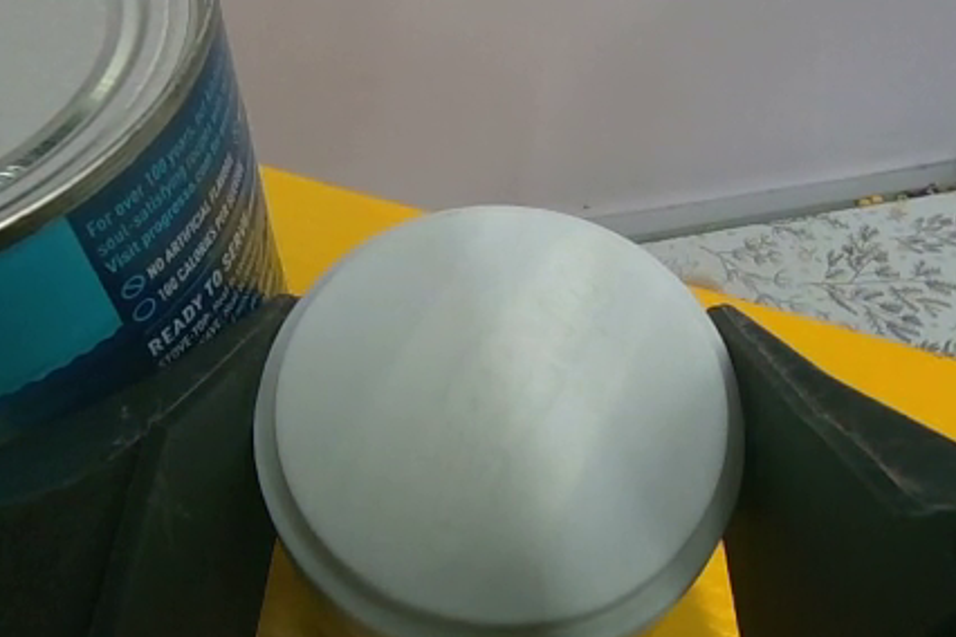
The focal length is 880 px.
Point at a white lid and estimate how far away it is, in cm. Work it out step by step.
Location: (499, 425)
Edge pixels: (255, 414), (738, 458)
Size in pixels = √((738 − 255)² + (458 − 414)²) = 485 px
Real size ≈ 6.2 cm
Distance from the camera = focal length × real size ÷ size in pixels = 880 × 6.2 ÷ 485 = 11.2 cm
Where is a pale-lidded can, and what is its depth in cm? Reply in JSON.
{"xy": [30, 211], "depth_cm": 8.8}
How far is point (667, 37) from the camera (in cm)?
54.8
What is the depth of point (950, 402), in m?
0.202
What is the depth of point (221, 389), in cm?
10.3
